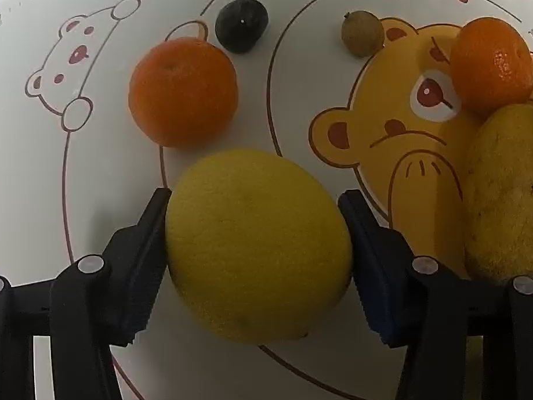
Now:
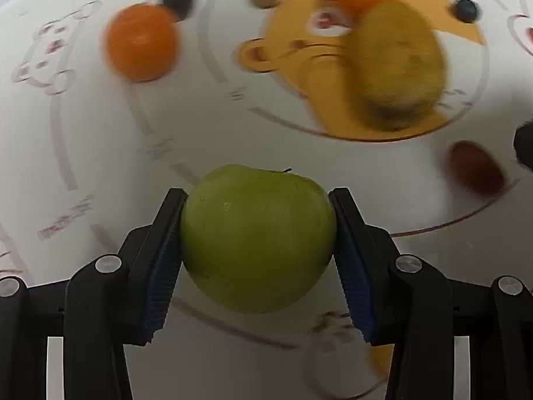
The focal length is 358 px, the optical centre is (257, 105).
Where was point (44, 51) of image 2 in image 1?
[65, 59]
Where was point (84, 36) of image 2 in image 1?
[114, 49]
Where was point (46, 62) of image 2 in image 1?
[65, 76]
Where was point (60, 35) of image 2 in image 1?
[88, 39]
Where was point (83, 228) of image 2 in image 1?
hidden
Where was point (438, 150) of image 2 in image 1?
hidden
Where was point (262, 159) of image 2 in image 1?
hidden
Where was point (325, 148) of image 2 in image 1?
hidden
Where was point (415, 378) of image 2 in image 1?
on the gripper
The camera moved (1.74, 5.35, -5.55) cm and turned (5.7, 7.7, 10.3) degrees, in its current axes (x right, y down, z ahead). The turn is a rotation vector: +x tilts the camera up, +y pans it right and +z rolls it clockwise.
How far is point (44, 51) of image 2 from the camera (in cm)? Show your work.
Same point in image 1: (65, 59)
Lens distortion: too large to triangulate
Depth ≈ 22.9 cm
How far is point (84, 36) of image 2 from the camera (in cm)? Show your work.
Same point in image 1: (114, 49)
Lens distortion: too large to triangulate
Depth ≈ 23.6 cm
